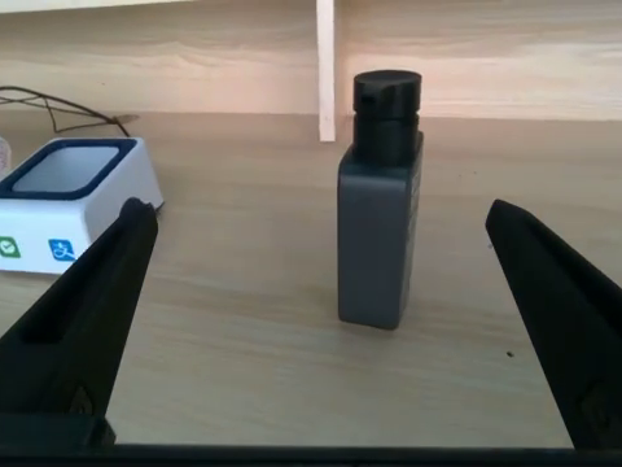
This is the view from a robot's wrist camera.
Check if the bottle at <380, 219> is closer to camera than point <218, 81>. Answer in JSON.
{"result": true}

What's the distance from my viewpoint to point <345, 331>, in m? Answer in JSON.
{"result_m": 0.260}

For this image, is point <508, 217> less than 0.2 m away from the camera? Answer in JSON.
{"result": true}

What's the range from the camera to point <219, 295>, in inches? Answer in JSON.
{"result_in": 11.6}

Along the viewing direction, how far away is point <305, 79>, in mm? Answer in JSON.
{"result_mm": 592}

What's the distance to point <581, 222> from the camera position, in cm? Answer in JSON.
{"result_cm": 34.9}

